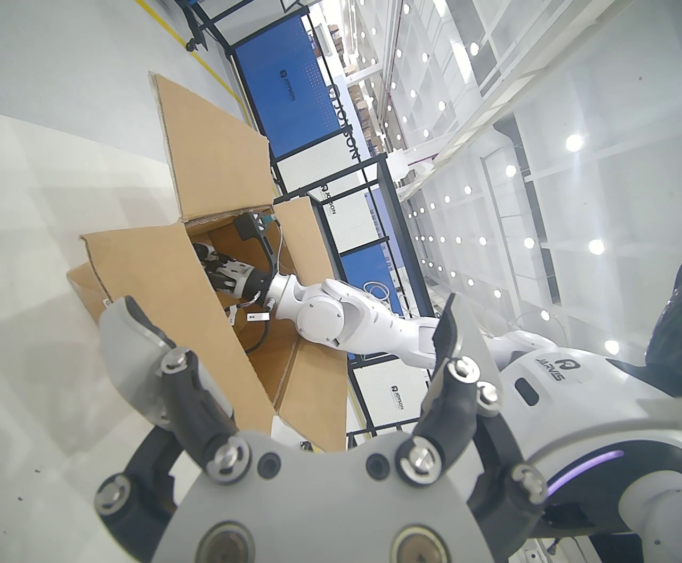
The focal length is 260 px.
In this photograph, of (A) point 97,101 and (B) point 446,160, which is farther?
(B) point 446,160

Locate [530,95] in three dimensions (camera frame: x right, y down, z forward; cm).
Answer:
(327.8, -305.0, 378.1)

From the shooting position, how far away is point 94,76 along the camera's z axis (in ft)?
3.569

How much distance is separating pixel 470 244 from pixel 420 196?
5.900 feet

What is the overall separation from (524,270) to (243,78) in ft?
18.736

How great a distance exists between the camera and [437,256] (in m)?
6.554

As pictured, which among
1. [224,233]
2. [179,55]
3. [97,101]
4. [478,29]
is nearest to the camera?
[224,233]

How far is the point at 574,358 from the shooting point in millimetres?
407

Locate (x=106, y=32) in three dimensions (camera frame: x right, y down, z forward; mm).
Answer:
(-1212, -1400, 1219)

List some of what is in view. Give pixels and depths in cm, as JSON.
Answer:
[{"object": "high white ceiling", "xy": [480, 176], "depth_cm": 504.4}]

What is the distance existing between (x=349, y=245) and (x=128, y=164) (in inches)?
121.78

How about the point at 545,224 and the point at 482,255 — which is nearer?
the point at 545,224

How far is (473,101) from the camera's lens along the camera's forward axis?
4.247 metres

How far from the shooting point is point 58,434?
200 mm

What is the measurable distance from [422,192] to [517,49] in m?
3.407

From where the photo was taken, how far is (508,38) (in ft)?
10.896

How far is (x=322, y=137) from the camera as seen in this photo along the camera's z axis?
123.16 inches

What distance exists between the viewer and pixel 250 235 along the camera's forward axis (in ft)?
1.185
